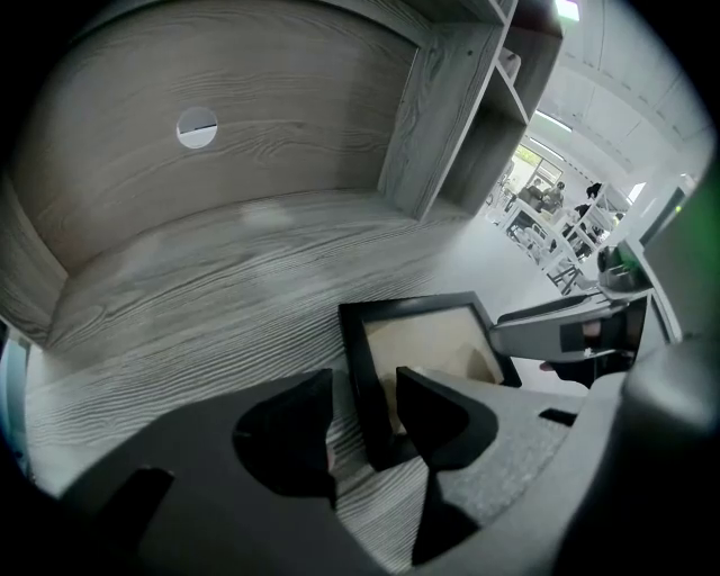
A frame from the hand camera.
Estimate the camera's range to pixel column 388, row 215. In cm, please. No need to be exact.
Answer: 26
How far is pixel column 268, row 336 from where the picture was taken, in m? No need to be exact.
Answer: 0.11
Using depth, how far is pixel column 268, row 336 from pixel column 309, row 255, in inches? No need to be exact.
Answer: 4
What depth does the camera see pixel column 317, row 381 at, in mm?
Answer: 79
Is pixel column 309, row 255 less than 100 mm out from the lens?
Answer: No.
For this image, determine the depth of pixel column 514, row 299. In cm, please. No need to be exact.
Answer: 20
